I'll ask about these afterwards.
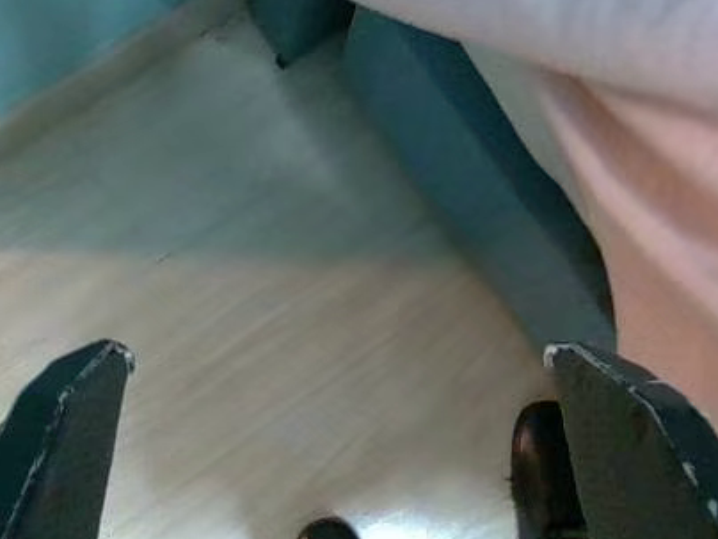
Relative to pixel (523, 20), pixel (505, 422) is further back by 0.448 m.
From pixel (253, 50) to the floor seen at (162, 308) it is 0.288 m.
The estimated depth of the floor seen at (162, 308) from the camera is 0.683 m.
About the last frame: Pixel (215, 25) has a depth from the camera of 0.749 m.
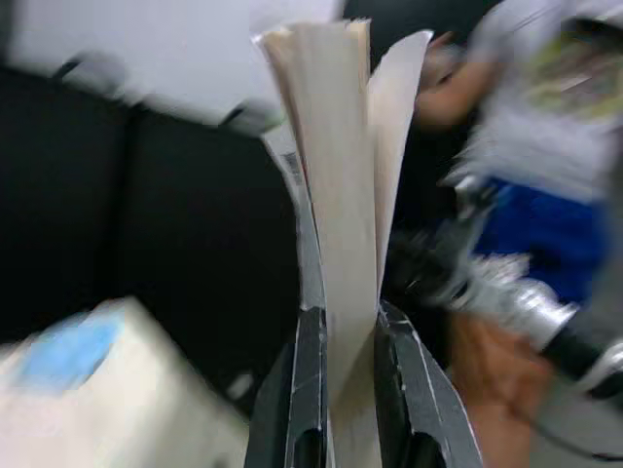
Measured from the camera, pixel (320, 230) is 0.094 m away.
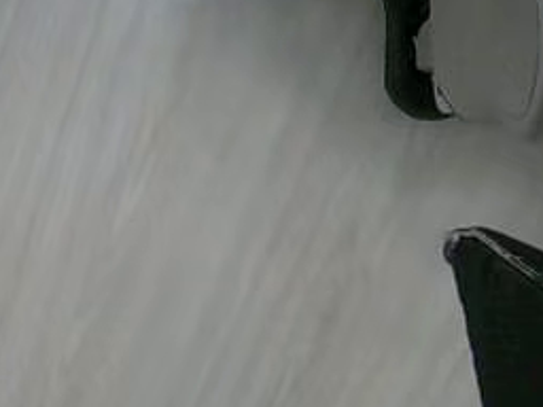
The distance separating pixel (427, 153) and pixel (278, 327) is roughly 0.179 m.
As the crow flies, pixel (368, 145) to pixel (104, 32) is 0.203 m.
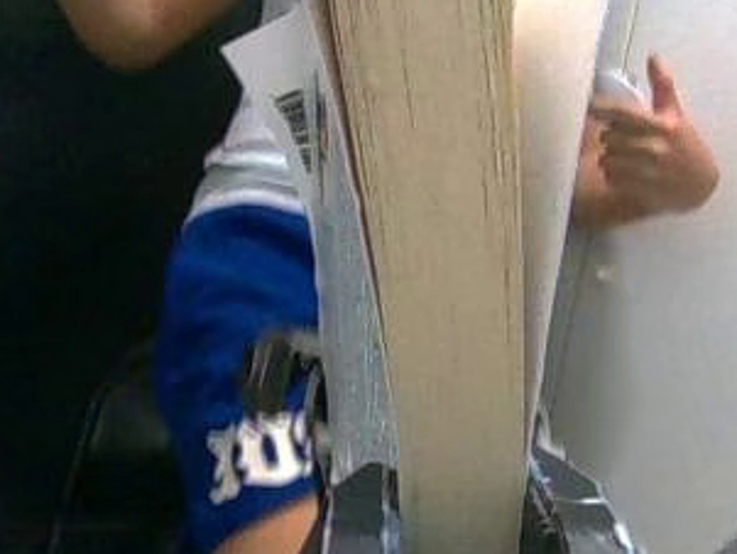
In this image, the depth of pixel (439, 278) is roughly 0.097 m.
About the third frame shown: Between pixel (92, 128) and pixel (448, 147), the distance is 0.256 m.
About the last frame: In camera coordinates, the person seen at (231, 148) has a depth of 0.909 m.
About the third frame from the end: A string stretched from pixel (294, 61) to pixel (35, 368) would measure 0.345 m.
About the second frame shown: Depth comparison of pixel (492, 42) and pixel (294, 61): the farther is pixel (492, 42).
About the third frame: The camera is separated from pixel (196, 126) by 0.623 m.
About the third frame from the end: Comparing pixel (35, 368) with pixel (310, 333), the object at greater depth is pixel (35, 368).
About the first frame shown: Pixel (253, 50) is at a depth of 0.754 m.
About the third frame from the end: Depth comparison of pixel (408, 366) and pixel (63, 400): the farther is pixel (63, 400).
